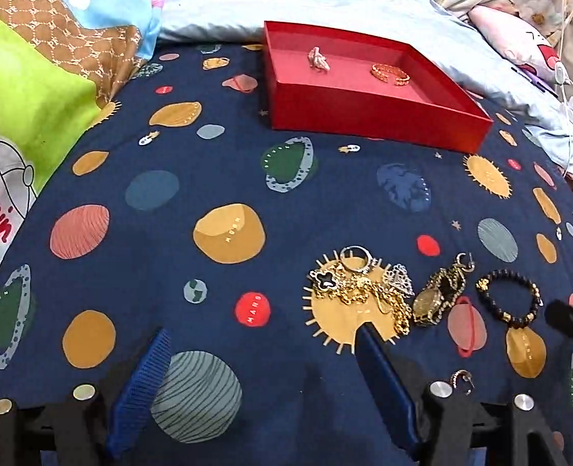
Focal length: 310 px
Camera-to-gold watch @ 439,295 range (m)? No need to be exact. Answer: 0.17 meters
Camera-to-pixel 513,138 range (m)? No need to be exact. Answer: 0.39 meters
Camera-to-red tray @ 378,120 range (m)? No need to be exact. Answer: 0.27 meters
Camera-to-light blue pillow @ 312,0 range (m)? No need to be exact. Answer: 0.59 meters
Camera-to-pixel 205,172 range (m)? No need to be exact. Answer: 0.23 meters
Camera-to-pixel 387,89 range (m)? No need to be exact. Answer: 0.38 meters
